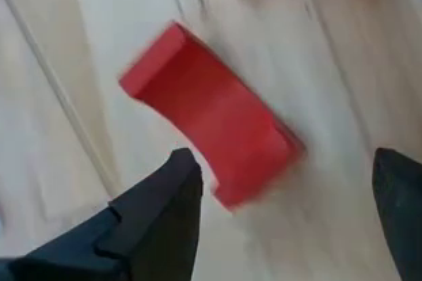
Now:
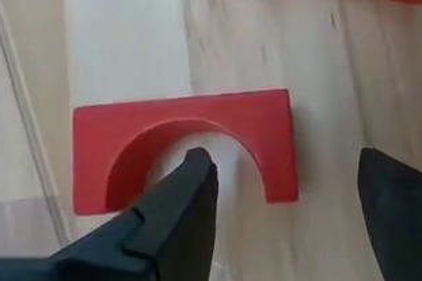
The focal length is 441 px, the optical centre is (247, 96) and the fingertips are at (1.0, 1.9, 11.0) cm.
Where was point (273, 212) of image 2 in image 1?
[284, 187]
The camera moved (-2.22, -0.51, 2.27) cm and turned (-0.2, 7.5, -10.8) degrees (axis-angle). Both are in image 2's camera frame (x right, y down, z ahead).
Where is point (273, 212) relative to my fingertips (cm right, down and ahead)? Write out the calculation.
In image 1: (284, 187)
Lens distortion: small
Corrected for the turn = (284, 187) rotated by (0.2, -7.5, 10.8) degrees = (209, 185)
Disparity in x = 209 - 273 = -64 px
Pixels from centre = 209 - 247 = -38 px
Depth = (focal length * move right - pixels from centre * move ahead) / disparity = (441 * (-2.22) - (-38) * 2.27) / (-64) = (-979.02 - (-86.26)) / (-64) = -892.76 / (-64) = 13.9 cm
Right of the camera = (x - centre x) * depth / focal length = (273 - 247) * 13.9 / 441 = 0.8 cm
Down from the camera = (y - centre y) * depth / focal length = (212 - 96) * 13.9 / 441 = 3.7 cm
Offset = (right, down, depth) - fingertips = (0.8, 3.7, 13.9) - (1.0, 1.9, 11.0) = (-0.2, 1.8, 2.9) cm
Between the fingers? no
